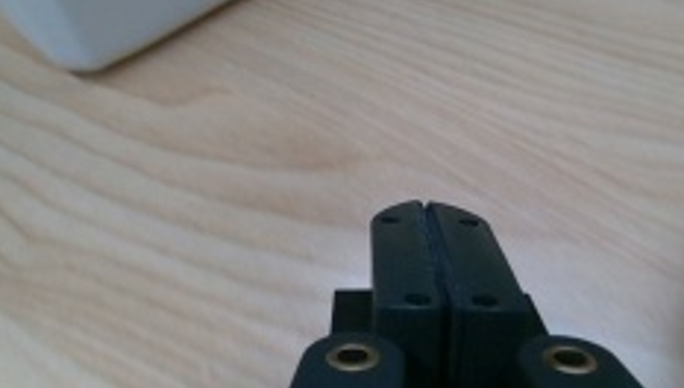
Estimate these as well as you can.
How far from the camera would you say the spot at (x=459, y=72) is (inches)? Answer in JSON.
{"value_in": 7.5}
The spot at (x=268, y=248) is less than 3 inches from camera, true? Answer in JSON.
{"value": false}
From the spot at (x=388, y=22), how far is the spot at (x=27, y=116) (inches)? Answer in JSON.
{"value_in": 4.4}
